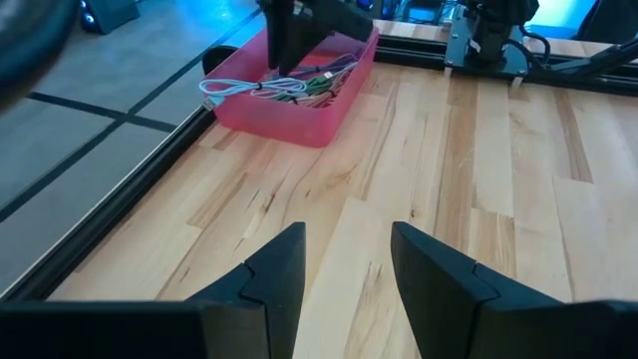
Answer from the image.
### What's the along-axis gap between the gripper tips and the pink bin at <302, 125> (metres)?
I'd say 0.31 metres.

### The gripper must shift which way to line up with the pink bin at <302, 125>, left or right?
Looks like left.

